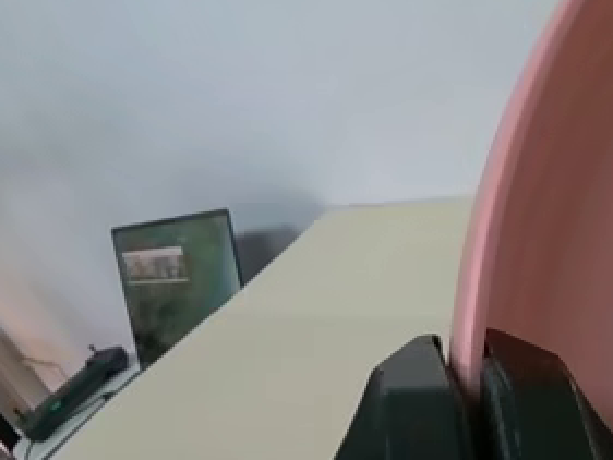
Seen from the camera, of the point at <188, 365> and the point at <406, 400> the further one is the point at <188, 365>.
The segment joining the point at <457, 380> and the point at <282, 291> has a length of 29.4 in.
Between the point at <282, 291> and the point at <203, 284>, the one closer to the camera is the point at <282, 291>.
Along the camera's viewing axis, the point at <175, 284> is 43.7 in out.
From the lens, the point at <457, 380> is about 3.3 in away.
